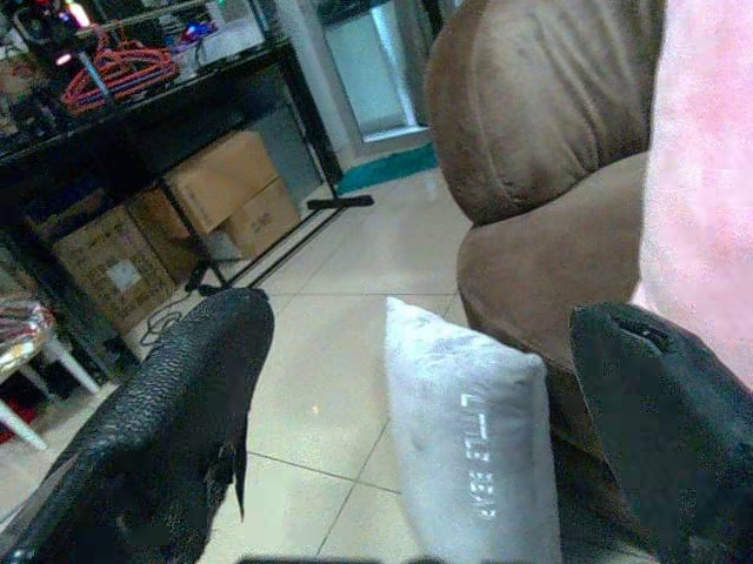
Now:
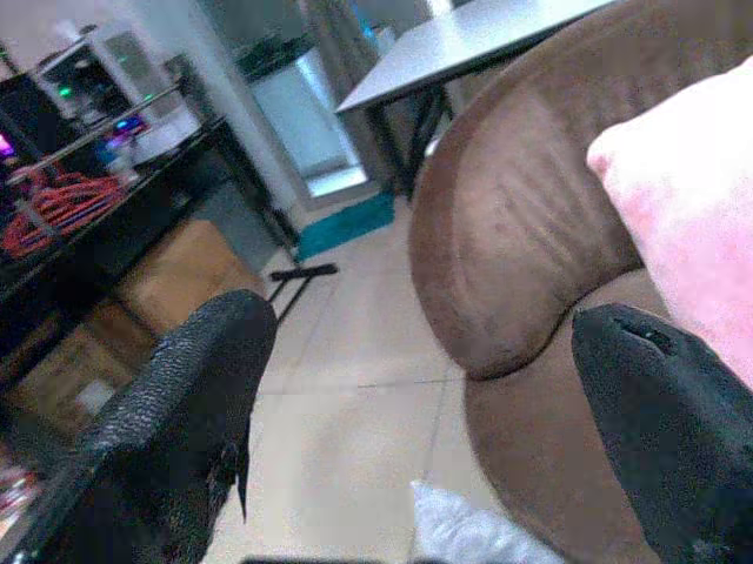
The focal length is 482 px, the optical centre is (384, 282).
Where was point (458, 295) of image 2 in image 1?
[467, 108]
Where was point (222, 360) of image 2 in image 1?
on the gripper
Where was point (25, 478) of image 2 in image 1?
[43, 315]
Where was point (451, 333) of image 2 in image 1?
[454, 153]
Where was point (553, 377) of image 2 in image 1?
[555, 216]
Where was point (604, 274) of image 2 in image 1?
[629, 143]
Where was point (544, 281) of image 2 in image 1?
[563, 128]
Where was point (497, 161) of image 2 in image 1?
out of view
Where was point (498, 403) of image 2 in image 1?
[492, 240]
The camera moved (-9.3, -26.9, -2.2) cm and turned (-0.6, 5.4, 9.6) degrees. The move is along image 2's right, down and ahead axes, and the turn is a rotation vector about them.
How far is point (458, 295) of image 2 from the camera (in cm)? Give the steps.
In image 1: (467, 108)
Lens distortion: small
Without the rotation = (467, 108) rotated by (0.6, -5.4, -9.6) degrees = (391, 96)
Disparity in y = 96 − 295 = -199 px
Pixels from centre = 96 − 282 = -186 px
Depth = (focal length × move down − pixels from centre × move ahead) / disparity = (482 × (-26.9) − (-186) × (-2.2)) / (-199) = (-12965.8 − 409.2) / (-199) = -13375 / (-199) = 67.2 cm
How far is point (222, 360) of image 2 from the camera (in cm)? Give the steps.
In image 1: it moves with the camera, so can't triangulate
Estimated depth ≈ 7.4 cm
